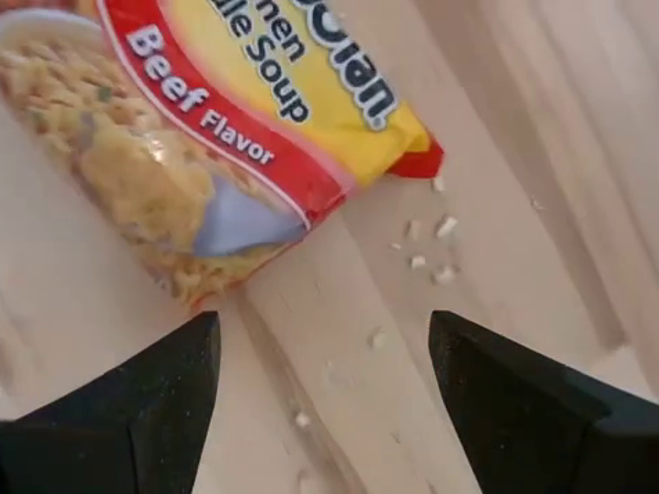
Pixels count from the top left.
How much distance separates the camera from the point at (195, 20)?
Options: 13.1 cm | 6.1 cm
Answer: 13.1 cm
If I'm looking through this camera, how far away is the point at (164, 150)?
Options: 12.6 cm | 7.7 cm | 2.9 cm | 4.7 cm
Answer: 12.6 cm
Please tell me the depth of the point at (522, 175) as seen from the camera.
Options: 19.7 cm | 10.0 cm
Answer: 19.7 cm
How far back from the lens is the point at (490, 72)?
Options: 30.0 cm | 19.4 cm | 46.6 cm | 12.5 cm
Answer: 19.4 cm
